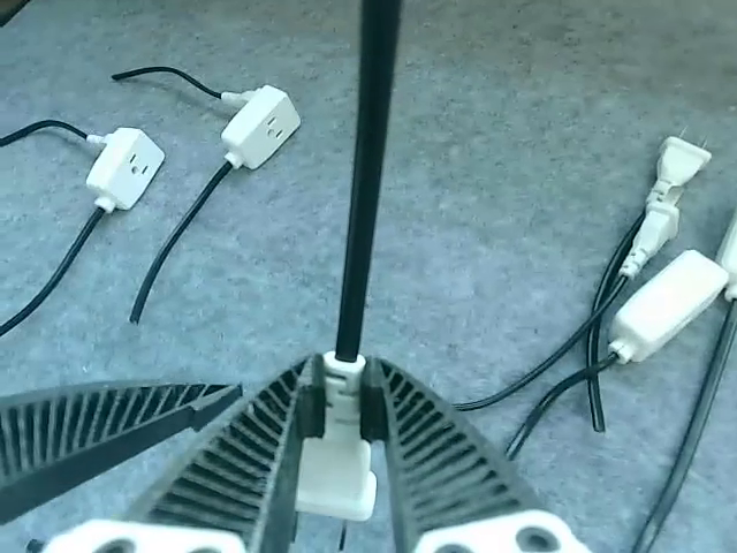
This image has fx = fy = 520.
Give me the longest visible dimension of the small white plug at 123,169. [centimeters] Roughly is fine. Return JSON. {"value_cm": 6}
